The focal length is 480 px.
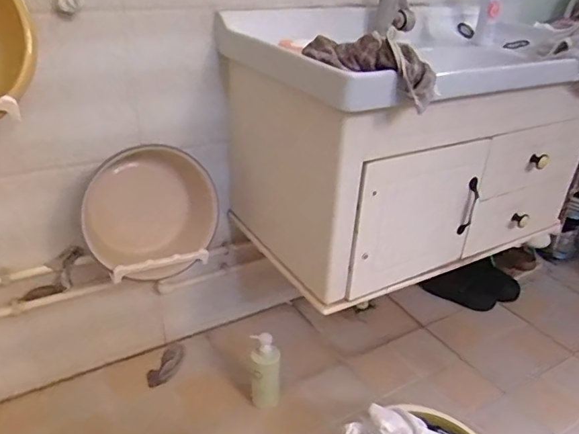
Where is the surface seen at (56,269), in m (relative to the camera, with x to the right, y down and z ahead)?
(-0.530, 0.120, 1.096)

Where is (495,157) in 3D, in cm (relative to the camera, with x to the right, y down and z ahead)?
(45.4, -13.1, 107.5)

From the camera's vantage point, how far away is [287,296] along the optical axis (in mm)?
1560

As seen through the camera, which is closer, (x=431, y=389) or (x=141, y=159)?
(x=141, y=159)

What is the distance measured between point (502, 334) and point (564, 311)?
10.91 inches

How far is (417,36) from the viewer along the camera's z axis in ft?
4.300

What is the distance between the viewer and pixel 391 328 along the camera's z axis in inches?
60.10

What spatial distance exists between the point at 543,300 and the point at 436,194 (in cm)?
87.0

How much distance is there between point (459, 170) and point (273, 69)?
45.3 cm

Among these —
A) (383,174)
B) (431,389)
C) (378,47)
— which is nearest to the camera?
(378,47)

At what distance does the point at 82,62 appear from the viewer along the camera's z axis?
0.946 metres

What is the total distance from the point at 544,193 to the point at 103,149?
3.491ft

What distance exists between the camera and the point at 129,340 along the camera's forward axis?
4.364 ft

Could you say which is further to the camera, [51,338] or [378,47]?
[51,338]

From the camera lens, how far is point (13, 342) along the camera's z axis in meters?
1.158

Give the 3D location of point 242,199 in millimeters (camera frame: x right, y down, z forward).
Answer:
(-117, -44, 1211)

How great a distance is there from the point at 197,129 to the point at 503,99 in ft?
2.177

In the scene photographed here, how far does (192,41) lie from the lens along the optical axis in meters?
1.059

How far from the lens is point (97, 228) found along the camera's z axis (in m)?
1.036

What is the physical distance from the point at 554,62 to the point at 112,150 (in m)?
0.925

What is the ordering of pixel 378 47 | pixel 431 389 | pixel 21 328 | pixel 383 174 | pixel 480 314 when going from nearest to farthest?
1. pixel 378 47
2. pixel 383 174
3. pixel 21 328
4. pixel 431 389
5. pixel 480 314

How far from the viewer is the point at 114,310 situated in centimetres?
125.0

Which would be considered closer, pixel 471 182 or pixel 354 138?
pixel 354 138
